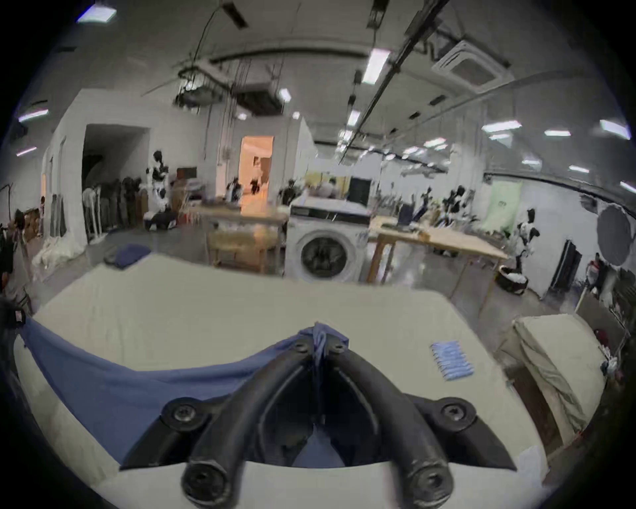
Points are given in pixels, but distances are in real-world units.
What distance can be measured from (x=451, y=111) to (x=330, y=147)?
17.434ft

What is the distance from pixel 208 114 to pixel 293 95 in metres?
4.14

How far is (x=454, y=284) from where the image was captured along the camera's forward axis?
2383 millimetres

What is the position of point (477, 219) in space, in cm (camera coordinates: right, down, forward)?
(352.5, -77.5, 315.2)

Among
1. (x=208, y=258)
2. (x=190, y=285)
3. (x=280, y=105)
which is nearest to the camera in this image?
(x=190, y=285)

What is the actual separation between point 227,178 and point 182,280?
20.578ft

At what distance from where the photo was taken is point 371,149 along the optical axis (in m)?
7.48

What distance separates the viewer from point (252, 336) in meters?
0.54

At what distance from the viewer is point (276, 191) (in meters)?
6.01

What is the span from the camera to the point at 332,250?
57.04 inches

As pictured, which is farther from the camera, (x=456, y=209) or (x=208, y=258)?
(x=456, y=209)

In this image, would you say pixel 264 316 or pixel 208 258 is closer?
pixel 264 316

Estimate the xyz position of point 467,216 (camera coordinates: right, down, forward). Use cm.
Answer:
(327.6, -82.4, 323.0)

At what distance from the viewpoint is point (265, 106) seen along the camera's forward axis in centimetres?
424.3

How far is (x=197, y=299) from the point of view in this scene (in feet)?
2.11

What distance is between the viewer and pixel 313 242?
140.7cm

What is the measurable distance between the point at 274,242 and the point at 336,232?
0.70m

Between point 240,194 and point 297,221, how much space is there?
2812 millimetres

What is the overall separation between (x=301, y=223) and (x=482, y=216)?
587.0 cm

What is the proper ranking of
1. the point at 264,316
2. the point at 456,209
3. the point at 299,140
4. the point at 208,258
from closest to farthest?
the point at 264,316, the point at 208,258, the point at 456,209, the point at 299,140

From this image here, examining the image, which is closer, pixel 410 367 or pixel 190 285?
pixel 410 367

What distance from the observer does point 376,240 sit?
146.6 centimetres

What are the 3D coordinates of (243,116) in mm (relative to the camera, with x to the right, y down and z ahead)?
(-2529, -4734, 4998)
